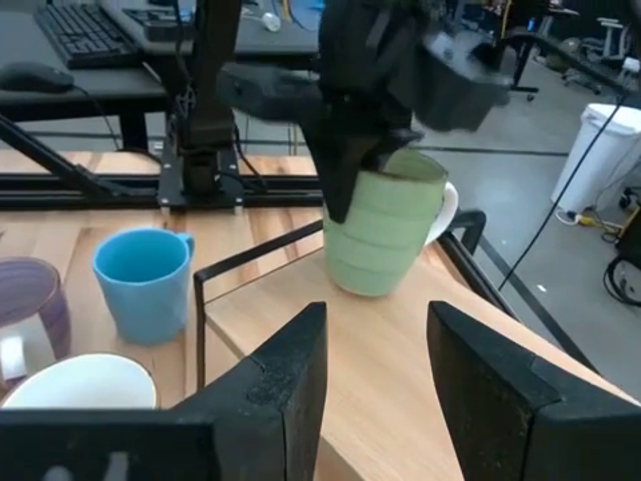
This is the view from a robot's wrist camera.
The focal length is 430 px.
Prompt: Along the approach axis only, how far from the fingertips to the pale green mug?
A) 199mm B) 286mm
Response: A

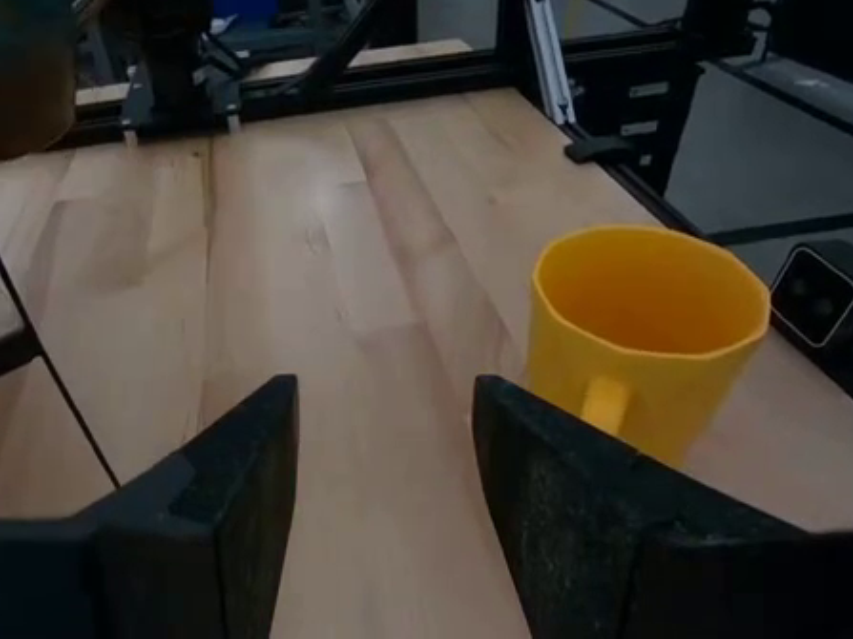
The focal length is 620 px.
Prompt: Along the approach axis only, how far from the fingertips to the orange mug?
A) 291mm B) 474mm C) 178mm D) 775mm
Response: C

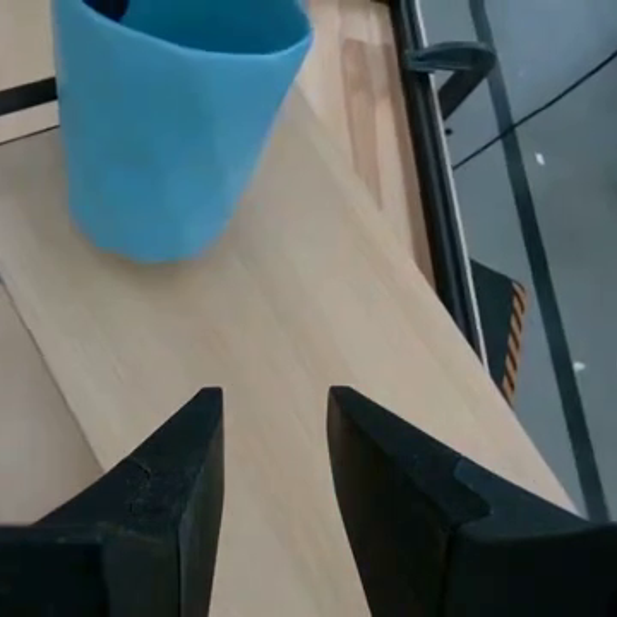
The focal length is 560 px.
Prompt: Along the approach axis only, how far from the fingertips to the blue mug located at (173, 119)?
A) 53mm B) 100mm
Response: B

